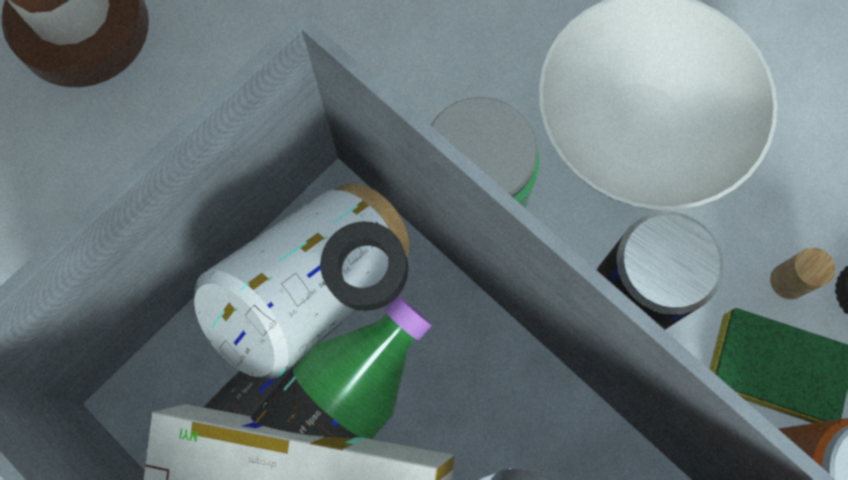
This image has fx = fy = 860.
**Give me the width of the bottle, please. (in mm) Format: JSON**
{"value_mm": 67}

**Give me the width of the cylinder at <802, 273>, please. (in mm) Format: JSON**
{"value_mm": 31}

**I'm wondering how far the bottle at <347, 379> is from the jar at <287, 285>. (in mm) Format: JSON**
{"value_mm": 70}

**Whats the length of the cylinder at <802, 273>
(in mm) Format: JSON**
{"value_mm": 53}

**Measure the bottle for me, longest side. (in mm) Format: JSON**
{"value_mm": 103}

**From where this photo was taken, how far away is the bottle in mm? Format: JSON**
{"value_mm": 529}

